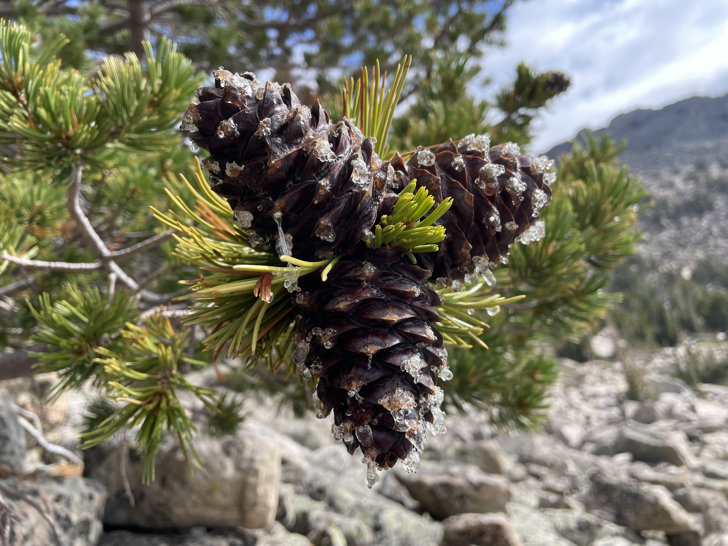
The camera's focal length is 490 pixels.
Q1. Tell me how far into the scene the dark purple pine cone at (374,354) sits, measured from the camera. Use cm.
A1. 17.2

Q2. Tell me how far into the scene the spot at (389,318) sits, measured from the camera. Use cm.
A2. 17.1

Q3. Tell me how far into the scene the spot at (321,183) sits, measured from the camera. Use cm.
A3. 16.9

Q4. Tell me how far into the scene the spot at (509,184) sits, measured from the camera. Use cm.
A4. 19.4

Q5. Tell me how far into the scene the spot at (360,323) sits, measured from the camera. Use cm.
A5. 17.6

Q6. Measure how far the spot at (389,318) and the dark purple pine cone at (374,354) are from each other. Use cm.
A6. 1.4

